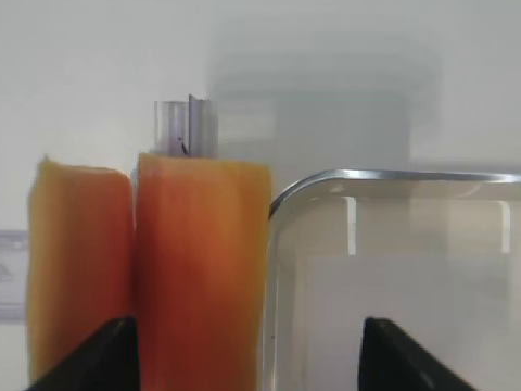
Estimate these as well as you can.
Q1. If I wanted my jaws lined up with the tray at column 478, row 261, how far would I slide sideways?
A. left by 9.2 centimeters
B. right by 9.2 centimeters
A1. B

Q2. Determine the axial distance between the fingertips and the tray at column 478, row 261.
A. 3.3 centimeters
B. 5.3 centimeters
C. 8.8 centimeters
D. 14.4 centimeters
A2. C

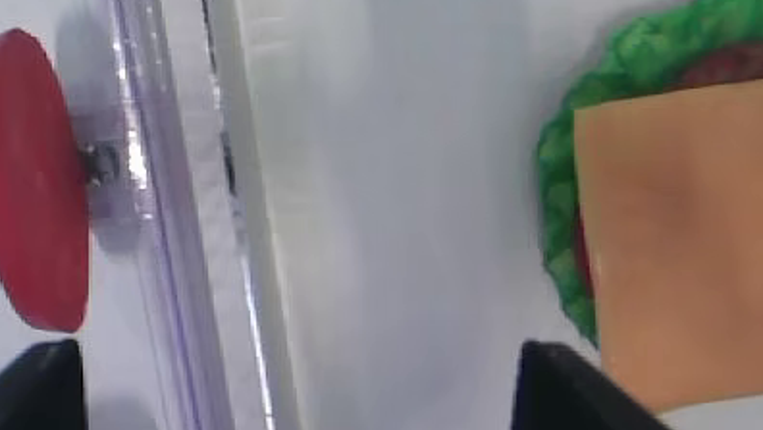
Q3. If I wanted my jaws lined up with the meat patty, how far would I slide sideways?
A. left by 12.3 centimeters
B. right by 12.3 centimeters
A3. B

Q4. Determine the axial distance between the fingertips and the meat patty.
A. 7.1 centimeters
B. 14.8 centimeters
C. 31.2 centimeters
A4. B

